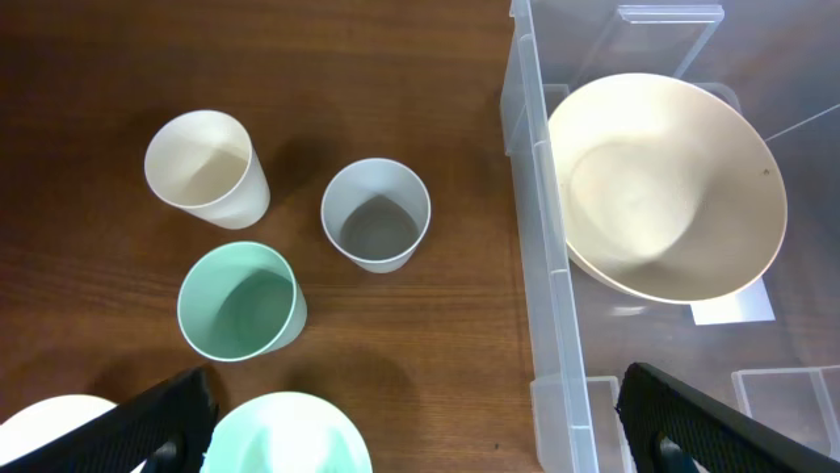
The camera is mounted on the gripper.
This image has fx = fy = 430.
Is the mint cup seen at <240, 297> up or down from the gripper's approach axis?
down
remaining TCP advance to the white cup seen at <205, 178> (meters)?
roughly 0.272m
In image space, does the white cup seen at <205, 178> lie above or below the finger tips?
above
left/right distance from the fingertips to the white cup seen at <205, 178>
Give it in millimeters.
182mm left
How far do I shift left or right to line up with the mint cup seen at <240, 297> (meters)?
0.147m left
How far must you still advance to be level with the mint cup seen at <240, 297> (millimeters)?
roughly 217mm
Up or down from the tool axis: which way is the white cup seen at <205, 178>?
down
